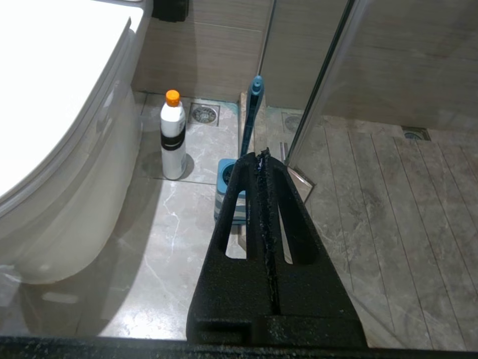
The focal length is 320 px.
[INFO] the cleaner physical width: 6.1 centimeters
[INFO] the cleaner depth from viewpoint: 77.8 centimeters
